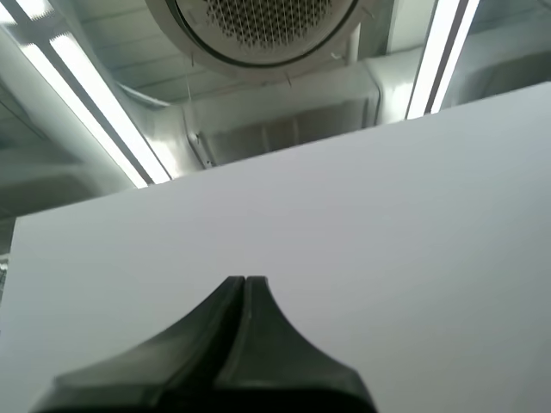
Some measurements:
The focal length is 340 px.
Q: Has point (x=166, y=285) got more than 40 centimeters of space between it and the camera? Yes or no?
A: yes
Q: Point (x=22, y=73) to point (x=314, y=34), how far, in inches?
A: about 64.7 inches
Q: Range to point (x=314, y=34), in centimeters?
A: about 164.4 centimeters
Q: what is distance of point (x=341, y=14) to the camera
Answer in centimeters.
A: about 156.5 centimeters
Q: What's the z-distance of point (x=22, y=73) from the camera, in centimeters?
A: about 187.2 centimeters
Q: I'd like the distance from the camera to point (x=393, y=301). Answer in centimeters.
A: about 51.5 centimeters
